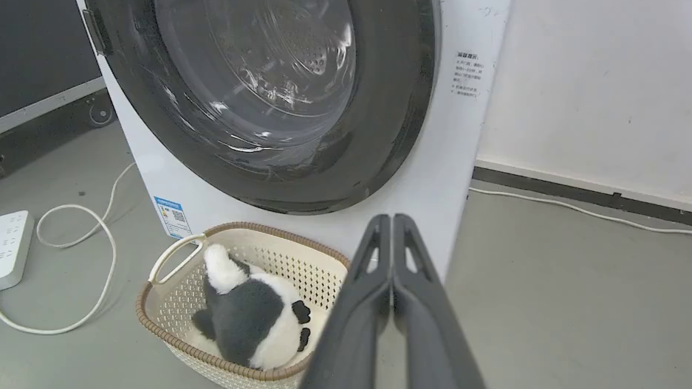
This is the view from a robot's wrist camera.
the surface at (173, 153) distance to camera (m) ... 0.605
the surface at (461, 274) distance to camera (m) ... 0.772
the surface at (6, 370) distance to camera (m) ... 0.623
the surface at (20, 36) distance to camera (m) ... 1.026
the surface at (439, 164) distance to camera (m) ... 0.460
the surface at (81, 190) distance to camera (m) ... 1.051
